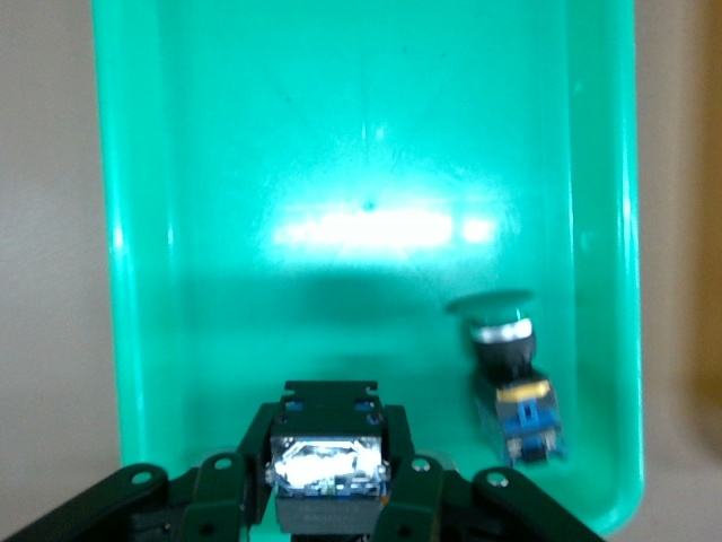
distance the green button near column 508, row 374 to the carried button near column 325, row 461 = 11cm.
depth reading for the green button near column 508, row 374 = 20cm.
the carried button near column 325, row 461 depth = 13cm.
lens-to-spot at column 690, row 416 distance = 23cm.
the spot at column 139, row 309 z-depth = 21cm.
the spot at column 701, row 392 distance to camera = 23cm.
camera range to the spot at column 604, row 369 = 22cm.
